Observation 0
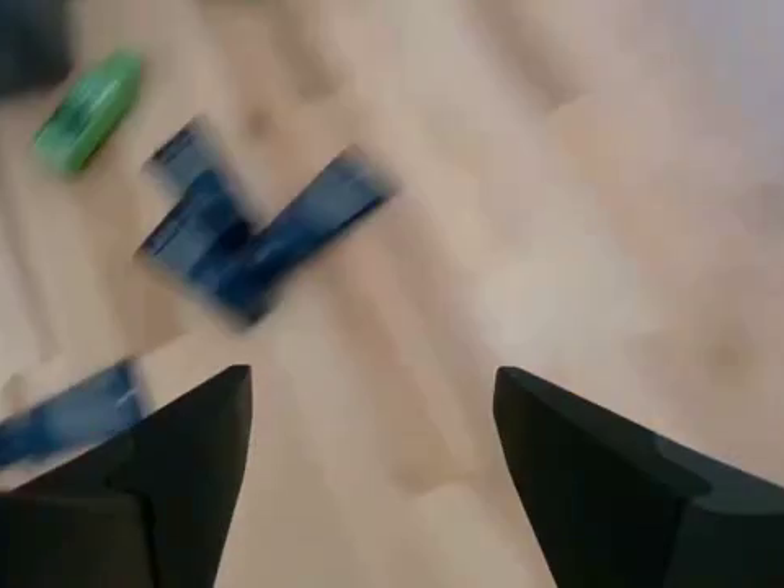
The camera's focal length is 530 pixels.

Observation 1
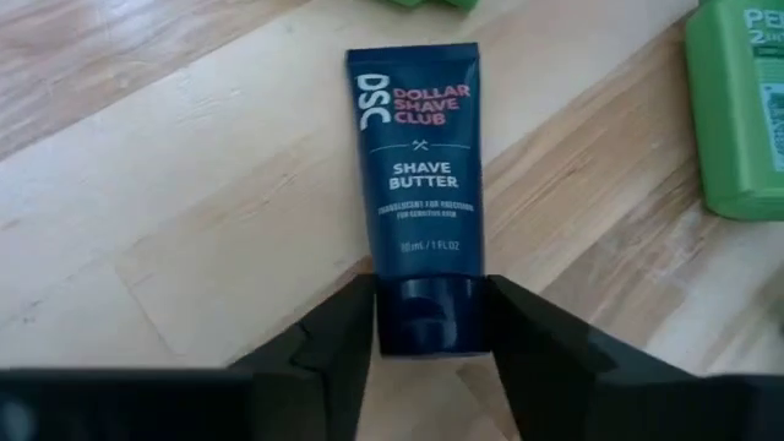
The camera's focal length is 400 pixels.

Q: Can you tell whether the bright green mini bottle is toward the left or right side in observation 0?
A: Left.
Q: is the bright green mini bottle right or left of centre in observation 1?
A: Right.
